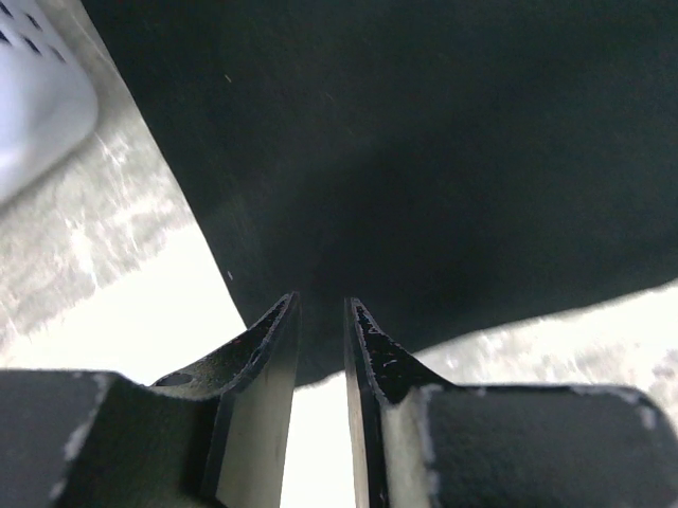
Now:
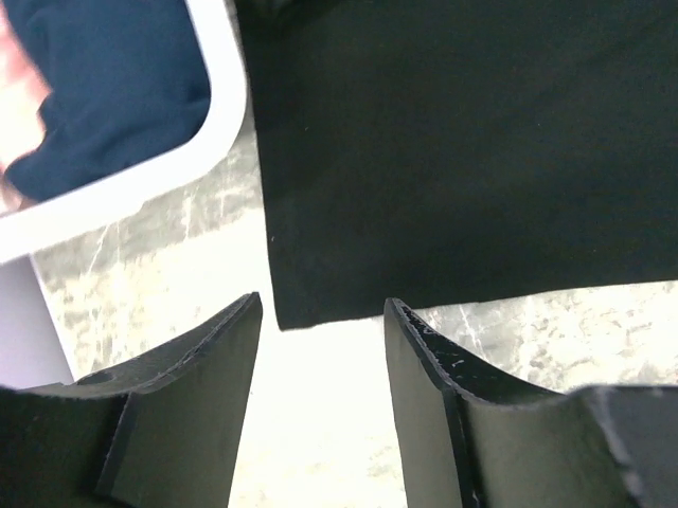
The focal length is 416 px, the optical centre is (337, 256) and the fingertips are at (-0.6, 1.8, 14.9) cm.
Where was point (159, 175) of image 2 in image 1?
out of view
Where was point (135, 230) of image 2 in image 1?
[21, 291]
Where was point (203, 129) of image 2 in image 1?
out of view
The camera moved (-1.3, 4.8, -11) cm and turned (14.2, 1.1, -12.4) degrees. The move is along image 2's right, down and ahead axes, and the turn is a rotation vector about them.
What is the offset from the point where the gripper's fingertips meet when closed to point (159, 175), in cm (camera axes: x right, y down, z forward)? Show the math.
In image 1: out of view, so can't triangulate
Depth by eye ≈ 17.6 cm
Right of the camera = (x − centre x) × depth / focal length = (159 − 337) × 17.6 / 416 = -7.5 cm
Down from the camera = (y − centre y) × depth / focal length = (175 − 256) × 17.6 / 416 = -3.4 cm
From the fingertips = (right, down, depth) − fingertips = (-7.5, -3.4, 17.6) − (-0.6, 1.8, 14.9) = (-6.9, -5.2, 2.7) cm
Between the fingers? no
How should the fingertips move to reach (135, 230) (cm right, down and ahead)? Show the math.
In image 1: (21, 291)
Lens distortion: small
Without the rotation = (21, 291) rotated by (-14.2, -1.1, 12.4) degrees = (-14, 325)
Disparity in x = -14 − 135 = -149 px
Pixels from centre = -14 − 337 = -351 px
Depth = (focal length × move right − pixels from centre × move ahead) / disparity = (416 × (-1.3) − (-351) × (-11)) / (-149) = (-540.8 − 3861) / (-149) = -4401.8 / (-149) = 29.5 cm
Right of the camera ≈ -14.5 cm
Down from the camera ≈ -1.9 cm
From the fingertips = (right, down, depth) − fingertips = (-14.5, -1.9, 29.5) − (-0.6, 1.8, 14.9) = (-13.9, -3.7, 14.6) cm
Between the fingers? no
